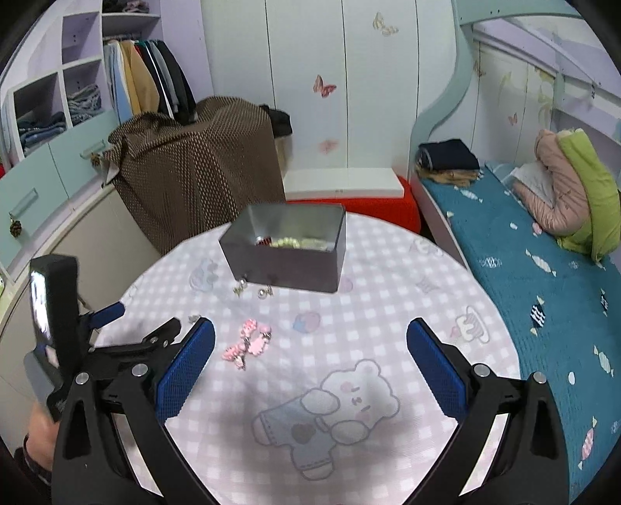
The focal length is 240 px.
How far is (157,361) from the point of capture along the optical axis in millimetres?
70

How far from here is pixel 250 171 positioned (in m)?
0.826

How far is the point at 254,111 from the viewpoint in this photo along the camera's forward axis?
84.2 centimetres

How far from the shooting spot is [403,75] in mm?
943

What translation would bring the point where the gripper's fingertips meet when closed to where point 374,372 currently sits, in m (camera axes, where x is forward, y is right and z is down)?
(0.076, 0.061, 0.079)

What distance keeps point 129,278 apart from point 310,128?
1169 mm

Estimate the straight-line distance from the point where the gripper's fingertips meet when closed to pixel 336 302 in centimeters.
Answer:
15.1

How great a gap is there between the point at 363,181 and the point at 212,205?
0.804 m

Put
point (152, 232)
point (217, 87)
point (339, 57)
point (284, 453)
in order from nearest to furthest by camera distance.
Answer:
1. point (284, 453)
2. point (152, 232)
3. point (339, 57)
4. point (217, 87)

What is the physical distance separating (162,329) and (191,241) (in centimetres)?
23.3

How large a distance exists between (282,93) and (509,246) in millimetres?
1298

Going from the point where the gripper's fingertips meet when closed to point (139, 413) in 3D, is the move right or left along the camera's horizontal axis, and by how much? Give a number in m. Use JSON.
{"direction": "left", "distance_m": 0.049}

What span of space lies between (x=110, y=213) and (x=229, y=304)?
2.477 feet

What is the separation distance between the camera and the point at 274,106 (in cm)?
113.9

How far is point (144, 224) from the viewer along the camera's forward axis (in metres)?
0.805

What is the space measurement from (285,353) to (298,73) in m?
1.301

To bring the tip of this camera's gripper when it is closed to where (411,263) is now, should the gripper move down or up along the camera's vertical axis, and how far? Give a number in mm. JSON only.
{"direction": "up", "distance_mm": 22}

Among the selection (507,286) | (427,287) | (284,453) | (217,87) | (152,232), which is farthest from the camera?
(217,87)

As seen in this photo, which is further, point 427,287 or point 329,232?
point 329,232

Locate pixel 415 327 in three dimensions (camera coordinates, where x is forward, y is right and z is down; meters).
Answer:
(0.100, 0.049, 0.035)

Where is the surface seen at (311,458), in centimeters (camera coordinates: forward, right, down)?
(14.8, 0.1, 17.5)

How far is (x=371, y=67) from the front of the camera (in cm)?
94.4

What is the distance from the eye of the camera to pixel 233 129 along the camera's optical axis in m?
0.686

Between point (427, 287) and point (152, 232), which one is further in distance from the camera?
point (152, 232)

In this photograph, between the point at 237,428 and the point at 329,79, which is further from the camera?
the point at 329,79

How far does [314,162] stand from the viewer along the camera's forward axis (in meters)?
1.355

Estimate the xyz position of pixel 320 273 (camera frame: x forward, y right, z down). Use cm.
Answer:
(26.7, 1.2, 2.3)
